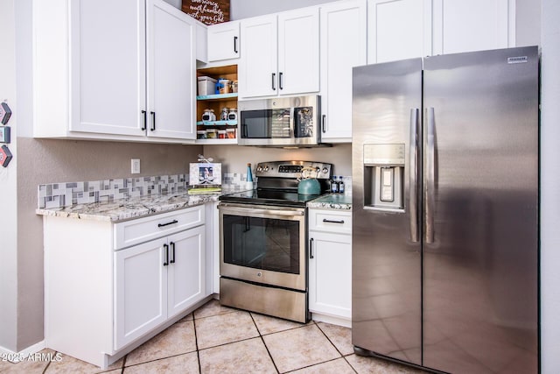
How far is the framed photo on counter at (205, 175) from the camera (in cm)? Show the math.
Endpoints: (188, 174), (221, 174)
True size ≈ 27.3 cm
Apparent size = 221 - 188 = 33 px
Focal length ≈ 340 px
Distance from the camera = focal length × true size / apparent size = 340 × 27.3 / 33 = 281.3 cm
